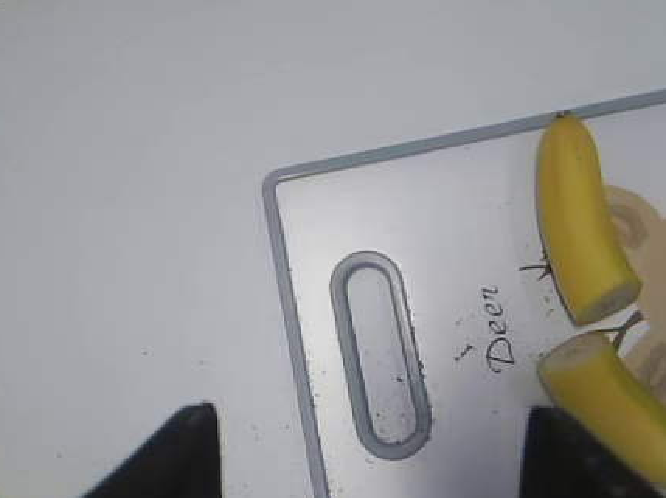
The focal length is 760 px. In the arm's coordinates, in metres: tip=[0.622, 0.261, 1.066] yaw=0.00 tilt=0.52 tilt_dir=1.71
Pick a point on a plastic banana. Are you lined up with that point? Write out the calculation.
Plastic banana: pixel (586, 376)
Going straight down, the gripper lands at: (404, 406)
Gap right in the image ≈ 0.084 m
Gap up in the image ≈ 0.016 m
Image right, in the arm's axes = (cos(yaw), sin(yaw)) = (cos(0.00), sin(0.00)) = (1.000, 0.000)
Image up, in the arm's axes = (-sin(yaw), cos(yaw)) = (0.000, 1.000)
Move = gap right · image right + gap up · image up = 0.084 · (1.000, 0.000) + 0.016 · (0.000, 1.000) = (0.084, 0.016) m
Goal = tip + move = (0.622, 0.261) + (0.084, 0.016) = (0.706, 0.277) m
Length of the move = √(0.084² + 0.016²) = 0.086 m
Lined up (within 0.02 m)? 0.086 ≥ 0.02, so no
